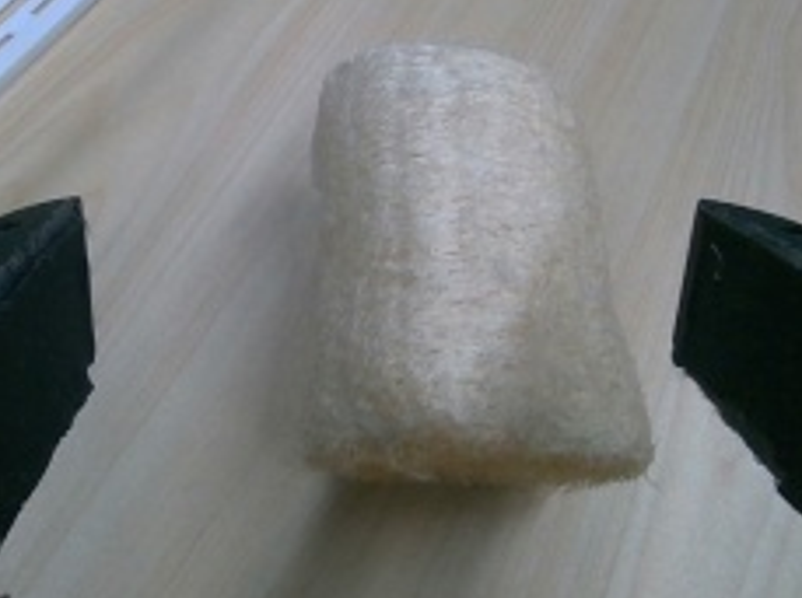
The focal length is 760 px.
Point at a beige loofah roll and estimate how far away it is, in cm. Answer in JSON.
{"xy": [474, 382], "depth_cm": 12.0}
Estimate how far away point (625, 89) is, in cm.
23.0
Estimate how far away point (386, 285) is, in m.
0.132
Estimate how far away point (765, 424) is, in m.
0.083
